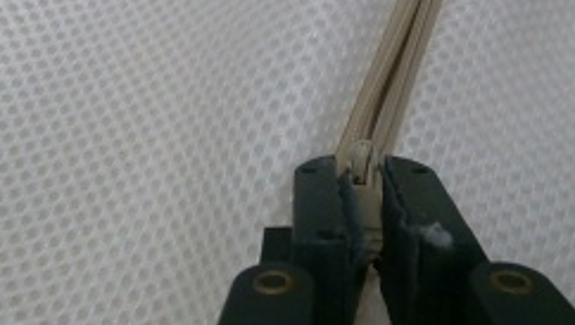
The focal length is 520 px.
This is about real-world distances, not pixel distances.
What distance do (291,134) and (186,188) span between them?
2.7 centimetres

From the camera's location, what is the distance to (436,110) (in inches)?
4.77

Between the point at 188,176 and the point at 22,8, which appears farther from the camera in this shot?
the point at 22,8

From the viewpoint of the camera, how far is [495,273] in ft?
0.227

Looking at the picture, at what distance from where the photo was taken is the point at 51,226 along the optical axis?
0.381 feet

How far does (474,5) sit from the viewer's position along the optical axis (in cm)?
13.6

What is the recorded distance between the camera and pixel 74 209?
0.118m

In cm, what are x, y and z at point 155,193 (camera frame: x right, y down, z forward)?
(-3.0, 0.7, 11.9)

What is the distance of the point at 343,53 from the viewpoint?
12.8cm

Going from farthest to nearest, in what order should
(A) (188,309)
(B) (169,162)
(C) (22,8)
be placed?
(C) (22,8) → (B) (169,162) → (A) (188,309)

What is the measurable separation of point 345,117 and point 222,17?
49 mm

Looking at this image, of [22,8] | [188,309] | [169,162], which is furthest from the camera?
[22,8]

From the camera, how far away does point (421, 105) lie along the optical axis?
0.122m

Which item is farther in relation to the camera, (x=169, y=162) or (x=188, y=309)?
(x=169, y=162)

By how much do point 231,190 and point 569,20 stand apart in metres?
0.112

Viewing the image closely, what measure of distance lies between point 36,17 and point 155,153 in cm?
5.6

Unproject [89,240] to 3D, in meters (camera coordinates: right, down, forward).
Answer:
(-0.043, 0.017, 0.114)

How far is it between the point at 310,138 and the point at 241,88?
0.92 inches

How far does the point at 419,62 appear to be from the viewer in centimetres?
12.8

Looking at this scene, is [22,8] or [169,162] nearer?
[169,162]

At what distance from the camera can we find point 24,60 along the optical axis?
0.136 metres

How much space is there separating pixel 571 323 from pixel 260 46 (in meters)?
0.097

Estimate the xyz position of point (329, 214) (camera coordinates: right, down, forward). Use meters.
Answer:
(0.007, 0.009, 0.084)
